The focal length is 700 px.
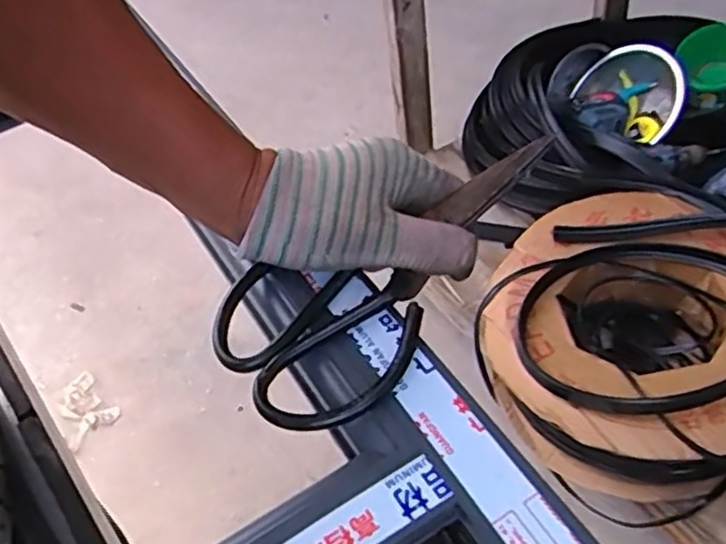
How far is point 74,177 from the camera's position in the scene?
1.799 m

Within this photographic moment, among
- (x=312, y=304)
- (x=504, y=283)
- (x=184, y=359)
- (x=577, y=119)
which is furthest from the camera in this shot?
(x=184, y=359)

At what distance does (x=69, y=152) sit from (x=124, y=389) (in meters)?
0.753

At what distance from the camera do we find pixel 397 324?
1.208 ft

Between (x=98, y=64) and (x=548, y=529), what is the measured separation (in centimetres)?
29.1

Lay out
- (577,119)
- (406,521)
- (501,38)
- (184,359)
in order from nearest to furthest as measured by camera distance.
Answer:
(406,521) → (577,119) → (184,359) → (501,38)

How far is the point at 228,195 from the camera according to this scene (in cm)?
36.0

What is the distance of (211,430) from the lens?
134.6 centimetres

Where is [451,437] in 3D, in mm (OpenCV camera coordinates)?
(41, 77, 325)

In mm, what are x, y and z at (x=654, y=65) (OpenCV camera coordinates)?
(519, -367, 1245)

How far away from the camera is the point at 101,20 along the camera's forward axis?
1.078 ft

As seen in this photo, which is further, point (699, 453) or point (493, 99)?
point (493, 99)

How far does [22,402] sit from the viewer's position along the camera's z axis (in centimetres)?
43.9

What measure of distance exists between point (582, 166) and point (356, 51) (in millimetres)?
1089

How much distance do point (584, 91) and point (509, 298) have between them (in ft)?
1.631

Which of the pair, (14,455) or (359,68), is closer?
(14,455)

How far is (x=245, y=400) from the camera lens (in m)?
1.351

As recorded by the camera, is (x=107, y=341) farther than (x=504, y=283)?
Yes

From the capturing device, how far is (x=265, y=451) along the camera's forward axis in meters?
1.312

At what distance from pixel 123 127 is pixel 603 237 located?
0.883 meters

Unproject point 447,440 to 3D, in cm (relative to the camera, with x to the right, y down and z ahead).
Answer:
(3.9, 7.9, 32.5)

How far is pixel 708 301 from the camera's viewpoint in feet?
3.227

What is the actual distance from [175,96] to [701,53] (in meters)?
1.240
